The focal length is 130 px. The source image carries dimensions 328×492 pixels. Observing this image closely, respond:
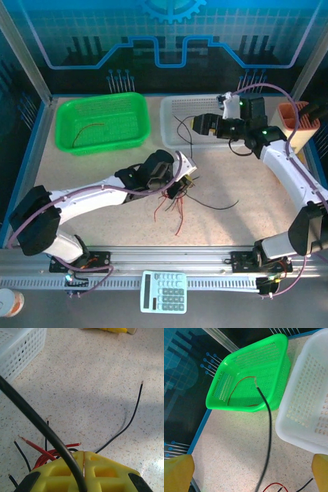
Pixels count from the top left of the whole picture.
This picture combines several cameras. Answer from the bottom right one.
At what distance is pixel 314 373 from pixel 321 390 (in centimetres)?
4.9

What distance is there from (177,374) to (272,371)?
478 millimetres

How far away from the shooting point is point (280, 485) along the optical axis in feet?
1.098

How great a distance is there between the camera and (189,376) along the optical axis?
0.717 metres

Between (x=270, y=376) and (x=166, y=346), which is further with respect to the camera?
(x=166, y=346)

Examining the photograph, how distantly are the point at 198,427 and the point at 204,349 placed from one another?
44.1cm

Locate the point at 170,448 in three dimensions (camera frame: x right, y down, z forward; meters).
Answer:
(-0.411, 0.210, 0.731)

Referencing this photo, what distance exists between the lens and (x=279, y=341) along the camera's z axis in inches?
16.40

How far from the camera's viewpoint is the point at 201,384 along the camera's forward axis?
0.764 metres

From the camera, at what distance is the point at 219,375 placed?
0.635 m

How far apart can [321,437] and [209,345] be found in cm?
71.9

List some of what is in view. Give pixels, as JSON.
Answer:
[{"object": "bright green plastic basket", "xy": [277, 359]}, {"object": "rising black cable", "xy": [270, 427]}]

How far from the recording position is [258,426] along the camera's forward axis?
0.463 meters

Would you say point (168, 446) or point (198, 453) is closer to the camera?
point (198, 453)

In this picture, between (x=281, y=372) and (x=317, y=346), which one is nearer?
(x=317, y=346)

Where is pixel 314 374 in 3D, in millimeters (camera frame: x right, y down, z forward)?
(168, -88, 321)

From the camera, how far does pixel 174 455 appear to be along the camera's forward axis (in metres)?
0.752

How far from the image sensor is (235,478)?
1.461 ft
